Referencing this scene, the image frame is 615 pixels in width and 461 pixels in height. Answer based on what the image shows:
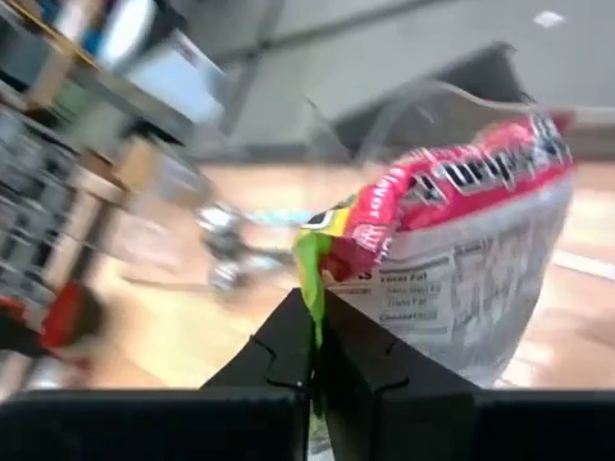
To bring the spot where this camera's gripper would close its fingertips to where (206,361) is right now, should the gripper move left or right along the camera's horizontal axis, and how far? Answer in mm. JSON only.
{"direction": "left", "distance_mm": 115}

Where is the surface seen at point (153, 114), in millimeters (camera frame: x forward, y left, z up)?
(2678, 1033, 775)

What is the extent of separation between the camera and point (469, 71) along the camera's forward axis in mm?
826

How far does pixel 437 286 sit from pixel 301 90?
77.16 inches

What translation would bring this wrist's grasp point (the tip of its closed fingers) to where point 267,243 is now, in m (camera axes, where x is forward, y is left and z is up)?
(0.363, 0.047, 0.004)

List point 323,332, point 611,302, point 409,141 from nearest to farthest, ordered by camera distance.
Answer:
point 323,332 < point 611,302 < point 409,141

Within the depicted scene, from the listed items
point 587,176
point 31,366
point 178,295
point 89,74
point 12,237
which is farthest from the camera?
point 89,74

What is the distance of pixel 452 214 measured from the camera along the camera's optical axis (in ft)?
0.346

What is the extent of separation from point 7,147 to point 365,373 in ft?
7.768

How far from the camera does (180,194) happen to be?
54.4 centimetres

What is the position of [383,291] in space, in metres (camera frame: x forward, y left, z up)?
(0.107, -0.019, -0.015)

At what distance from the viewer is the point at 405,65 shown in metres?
1.618

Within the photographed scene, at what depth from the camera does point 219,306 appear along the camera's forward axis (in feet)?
1.585

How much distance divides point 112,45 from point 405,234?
2.348 metres

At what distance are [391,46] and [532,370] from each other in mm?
1659

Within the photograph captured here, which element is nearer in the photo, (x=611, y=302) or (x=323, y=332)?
(x=323, y=332)

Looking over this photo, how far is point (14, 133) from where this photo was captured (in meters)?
1.885

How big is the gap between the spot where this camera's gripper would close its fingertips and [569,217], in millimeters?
268

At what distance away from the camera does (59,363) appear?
60.9cm

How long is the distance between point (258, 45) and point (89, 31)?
3.021 feet

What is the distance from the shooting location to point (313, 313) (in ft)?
0.285

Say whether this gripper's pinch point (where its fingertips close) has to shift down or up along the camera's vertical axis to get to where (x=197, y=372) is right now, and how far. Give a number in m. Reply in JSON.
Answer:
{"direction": "down", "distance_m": 0.144}

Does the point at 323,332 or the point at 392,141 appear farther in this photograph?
the point at 392,141

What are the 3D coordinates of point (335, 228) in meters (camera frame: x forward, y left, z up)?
(0.096, -0.006, 0.000)

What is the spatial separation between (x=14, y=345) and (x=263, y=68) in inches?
75.53

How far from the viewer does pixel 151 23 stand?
1954mm

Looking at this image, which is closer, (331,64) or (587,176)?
(587,176)
